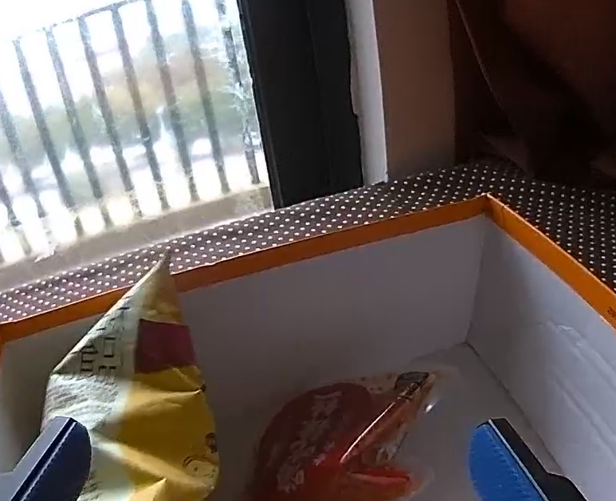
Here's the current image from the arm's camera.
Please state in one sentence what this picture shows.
The picture shows a yellow packet and a red packet inside an open white box with an orange rim, with the tips of a gripper visible at the lower edges.
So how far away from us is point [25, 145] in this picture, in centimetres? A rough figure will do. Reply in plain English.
The range from the camera to point [25, 145] is 62 cm.
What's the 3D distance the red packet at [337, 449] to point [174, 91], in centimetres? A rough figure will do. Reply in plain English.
The distance from the red packet at [337, 449] to point [174, 91] is 56 cm.
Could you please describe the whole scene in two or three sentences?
An open box with white inner walls and an orange rim holds a yellow packet on the left and a red packet with some transparent wrapping near the middle. Two blue and black gripper fingers appear at the lower left and lower right. Behind the box are a dark surface patterned with white dots and a bright window with vertical railings outside.
